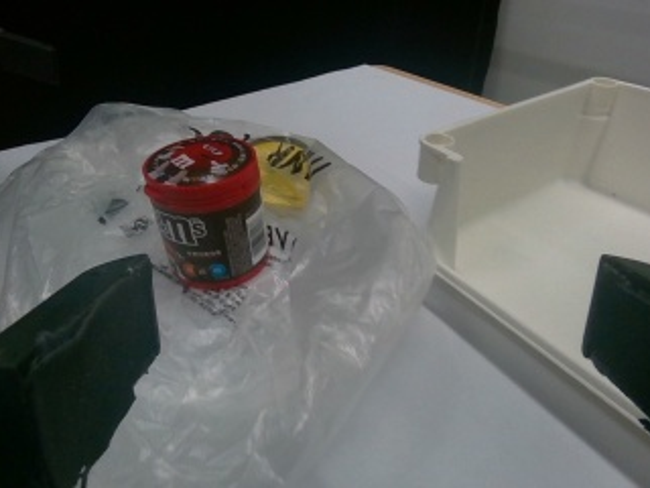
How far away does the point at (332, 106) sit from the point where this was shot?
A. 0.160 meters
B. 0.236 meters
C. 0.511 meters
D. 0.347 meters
C.
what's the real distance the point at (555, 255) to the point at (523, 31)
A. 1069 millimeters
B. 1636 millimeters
B.
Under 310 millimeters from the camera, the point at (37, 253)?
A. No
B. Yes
B.
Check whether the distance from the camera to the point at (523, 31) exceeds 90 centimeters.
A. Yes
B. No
A.
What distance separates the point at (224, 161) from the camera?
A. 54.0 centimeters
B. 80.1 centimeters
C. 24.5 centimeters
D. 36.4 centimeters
C.
